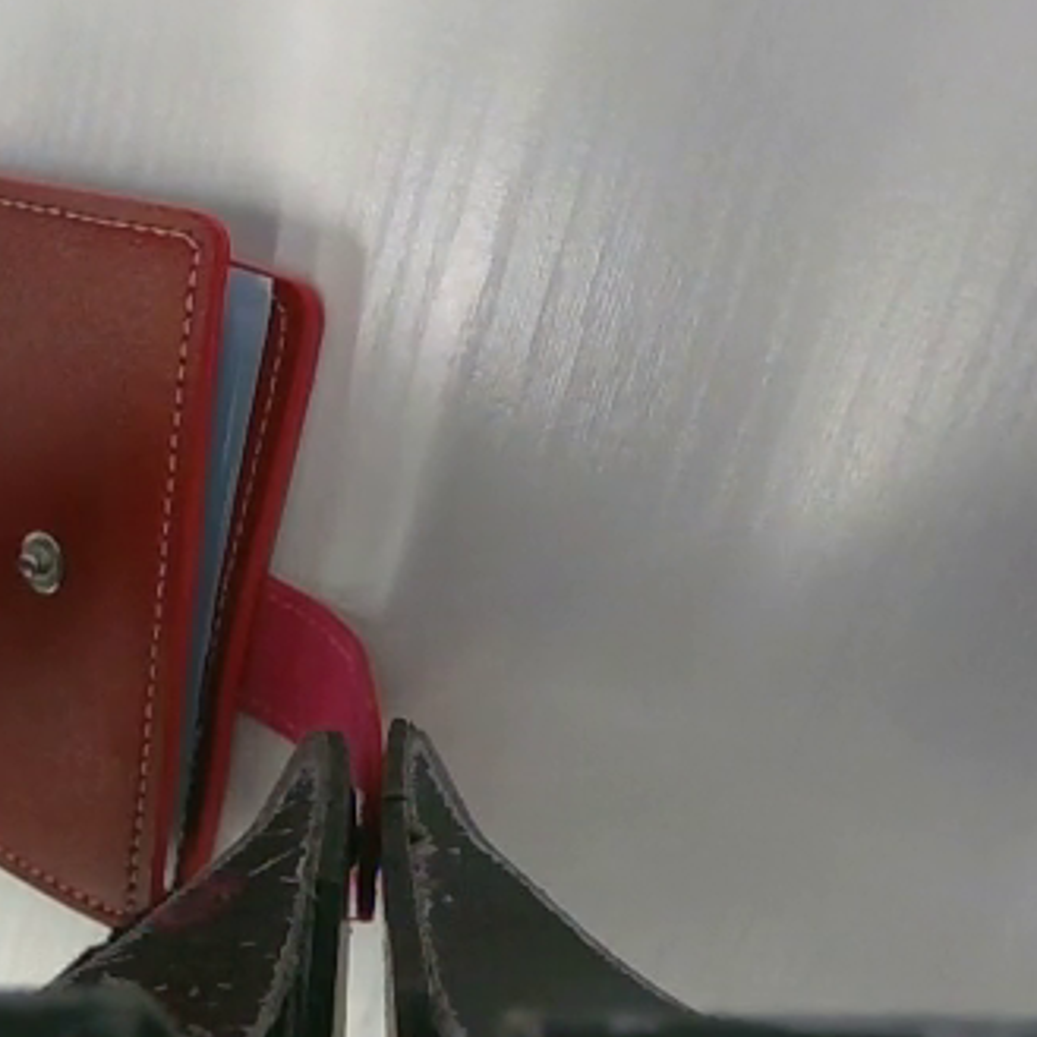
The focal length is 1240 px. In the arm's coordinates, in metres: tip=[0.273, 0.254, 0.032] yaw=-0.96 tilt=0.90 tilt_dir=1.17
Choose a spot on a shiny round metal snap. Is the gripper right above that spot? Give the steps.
Shiny round metal snap: pixel (39, 562)
Where the gripper would land: (453, 726)
Offset right in the image ≈ -0.055 m
Offset up in the image ≈ 0.020 m
Image right, in the arm's axes = (cos(yaw), sin(yaw)) = (cos(-0.96), sin(-0.96)) = (0.574, -0.819)
Image up, in the arm's axes = (-sin(yaw), cos(yaw)) = (0.819, 0.574)
Move = offset right × image right + offset up × image up = -0.055 × (0.574, -0.819) + 0.020 × (0.819, 0.574) = (-0.015, 0.057) m
Goal = tip + move = (0.273, 0.254) + (-0.015, 0.057) = (0.258, 0.311) m
Length of the move = √((-0.015)² + 0.057²) = 0.059 m
Lined up (within 0.02 m)? 0.059 ≥ 0.02, so no
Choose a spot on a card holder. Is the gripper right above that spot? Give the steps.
Card holder: pixel (45, 319)
Where the gripper would land: (453, 726)
Offset right in the image ≈ -0.052 m
Offset up in the image ≈ 0.053 m
Image right, in the arm's axes = (cos(yaw), sin(yaw)) = (cos(-0.96), sin(-0.96)) = (0.574, -0.819)
Image up, in the arm's axes = (-sin(yaw), cos(yaw)) = (0.819, 0.574)
Move = offset right × image right + offset up × image up = -0.052 × (0.574, -0.819) + 0.053 × (0.819, 0.574) = (0.014, 0.073) m
Goal = tip + move = (0.273, 0.254) + (0.014, 0.073) = (0.287, 0.327) m
Length of the move = √(0.014² + 0.073²) = 0.074 m
Lined up (within 0.02 m)? 0.074 ≥ 0.02, so no
